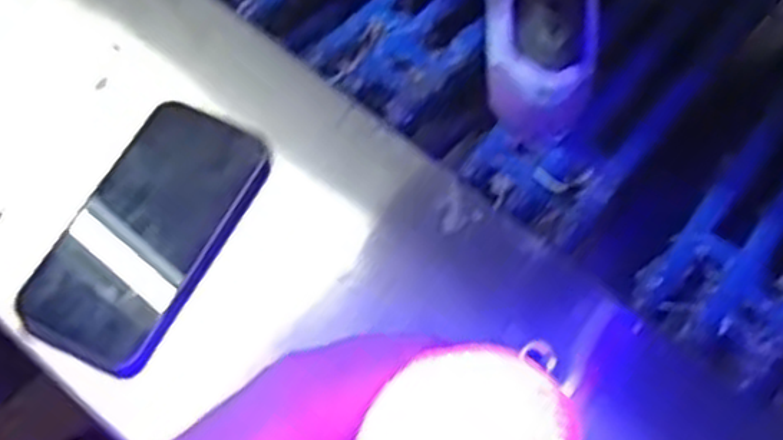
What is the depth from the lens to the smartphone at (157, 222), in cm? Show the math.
Edge pixels: (217, 119), (63, 352)
Physical size parallel to the image plane ≈ 16.2 cm
Size in pixels = √((217 - 63)² + (352 - 119)²) = 279 px
Focal length ≈ 940 px
Depth = focal length × physical size / size in pixels = 940 × 16.2 / 279 = 54.6 cm
